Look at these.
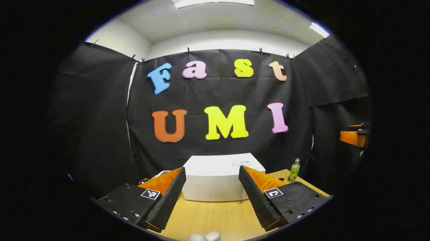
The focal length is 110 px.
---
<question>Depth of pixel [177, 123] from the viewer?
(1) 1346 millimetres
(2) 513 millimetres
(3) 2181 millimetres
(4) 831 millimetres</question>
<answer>(4) 831 millimetres</answer>
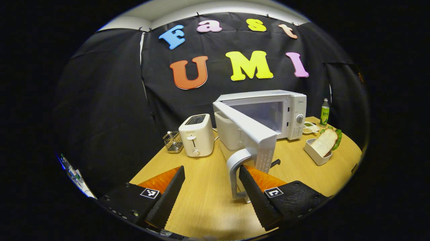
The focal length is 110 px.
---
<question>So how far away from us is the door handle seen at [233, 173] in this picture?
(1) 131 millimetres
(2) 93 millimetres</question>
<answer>(1) 131 millimetres</answer>
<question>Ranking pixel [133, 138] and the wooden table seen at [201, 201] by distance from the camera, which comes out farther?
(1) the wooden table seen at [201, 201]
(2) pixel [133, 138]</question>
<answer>(2) pixel [133, 138]</answer>
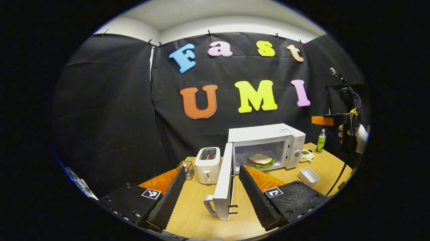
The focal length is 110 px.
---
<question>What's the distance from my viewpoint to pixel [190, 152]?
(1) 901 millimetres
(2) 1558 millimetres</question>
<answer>(1) 901 millimetres</answer>
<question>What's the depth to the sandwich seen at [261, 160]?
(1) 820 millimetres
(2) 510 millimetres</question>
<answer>(2) 510 millimetres</answer>
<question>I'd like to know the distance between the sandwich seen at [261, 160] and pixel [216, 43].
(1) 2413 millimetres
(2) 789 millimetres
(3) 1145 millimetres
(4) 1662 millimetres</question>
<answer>(3) 1145 millimetres</answer>
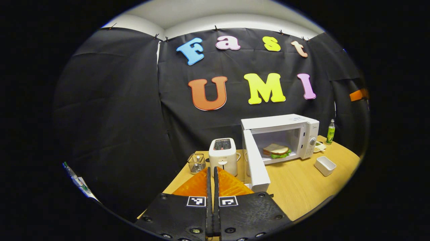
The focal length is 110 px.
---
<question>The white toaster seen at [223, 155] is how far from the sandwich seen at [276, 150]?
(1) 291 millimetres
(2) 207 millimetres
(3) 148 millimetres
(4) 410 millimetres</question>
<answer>(1) 291 millimetres</answer>
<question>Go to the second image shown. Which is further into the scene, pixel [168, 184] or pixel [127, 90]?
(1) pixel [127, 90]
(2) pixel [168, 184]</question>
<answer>(1) pixel [127, 90]</answer>
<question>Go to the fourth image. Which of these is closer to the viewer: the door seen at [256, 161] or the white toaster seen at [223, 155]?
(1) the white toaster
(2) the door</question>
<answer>(2) the door</answer>
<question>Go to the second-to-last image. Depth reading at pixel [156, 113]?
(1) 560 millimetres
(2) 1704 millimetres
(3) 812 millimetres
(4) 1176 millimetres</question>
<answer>(3) 812 millimetres</answer>
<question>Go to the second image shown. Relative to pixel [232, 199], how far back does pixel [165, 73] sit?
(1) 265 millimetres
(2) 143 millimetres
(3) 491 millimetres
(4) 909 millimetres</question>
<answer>(3) 491 millimetres</answer>
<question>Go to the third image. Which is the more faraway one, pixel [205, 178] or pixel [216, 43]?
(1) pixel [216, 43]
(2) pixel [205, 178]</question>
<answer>(1) pixel [216, 43]</answer>
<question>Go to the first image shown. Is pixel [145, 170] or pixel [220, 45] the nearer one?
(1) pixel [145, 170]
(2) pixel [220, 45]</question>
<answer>(1) pixel [145, 170]</answer>
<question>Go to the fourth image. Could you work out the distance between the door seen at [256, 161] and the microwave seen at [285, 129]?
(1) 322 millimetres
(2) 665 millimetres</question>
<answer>(1) 322 millimetres</answer>
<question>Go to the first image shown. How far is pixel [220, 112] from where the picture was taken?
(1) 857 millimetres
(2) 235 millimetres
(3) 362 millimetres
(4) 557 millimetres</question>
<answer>(1) 857 millimetres</answer>
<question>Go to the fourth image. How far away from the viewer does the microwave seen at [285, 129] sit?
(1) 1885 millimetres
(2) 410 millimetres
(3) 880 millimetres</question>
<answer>(2) 410 millimetres</answer>
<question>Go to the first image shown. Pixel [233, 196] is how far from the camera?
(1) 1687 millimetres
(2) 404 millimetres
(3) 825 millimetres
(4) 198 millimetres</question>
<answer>(2) 404 millimetres</answer>
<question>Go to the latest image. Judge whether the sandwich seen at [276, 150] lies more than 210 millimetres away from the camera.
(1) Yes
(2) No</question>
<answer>(1) Yes</answer>
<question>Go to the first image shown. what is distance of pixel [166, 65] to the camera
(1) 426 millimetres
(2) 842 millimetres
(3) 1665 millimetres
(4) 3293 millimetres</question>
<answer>(2) 842 millimetres</answer>
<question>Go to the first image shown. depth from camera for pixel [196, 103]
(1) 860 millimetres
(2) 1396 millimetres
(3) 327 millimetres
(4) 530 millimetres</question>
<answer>(1) 860 millimetres</answer>
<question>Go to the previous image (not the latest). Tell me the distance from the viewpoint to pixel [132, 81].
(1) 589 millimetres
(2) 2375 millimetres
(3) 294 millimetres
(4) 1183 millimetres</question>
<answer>(1) 589 millimetres</answer>
